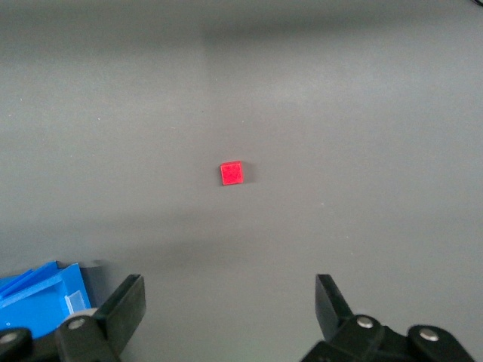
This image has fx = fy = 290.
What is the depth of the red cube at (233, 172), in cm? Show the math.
Actual size ≈ 4.0 cm
Endpoints: (221, 174), (242, 171)
Apparent size = √((242 - 221)² + (174 - 171)²) = 21 px
Distance = focal length · actual size / apparent size = 290 · 4.0 / 21 = 55.2 cm
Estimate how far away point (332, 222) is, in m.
0.580
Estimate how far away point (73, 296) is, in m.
0.548
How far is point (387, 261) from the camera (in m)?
0.595
